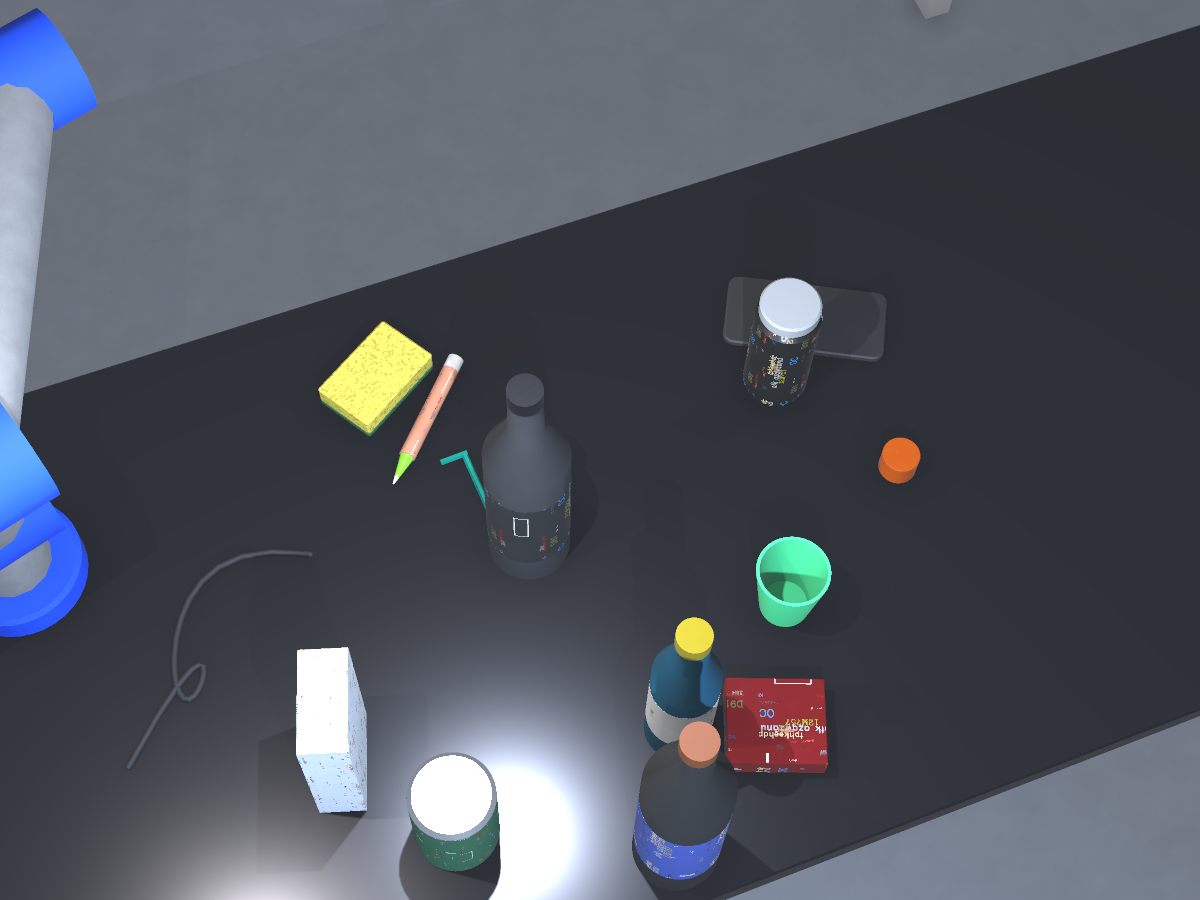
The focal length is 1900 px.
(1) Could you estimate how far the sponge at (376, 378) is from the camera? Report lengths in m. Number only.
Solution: 1.81
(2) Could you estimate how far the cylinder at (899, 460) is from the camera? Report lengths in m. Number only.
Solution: 1.78
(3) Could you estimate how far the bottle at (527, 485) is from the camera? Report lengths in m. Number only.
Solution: 1.58
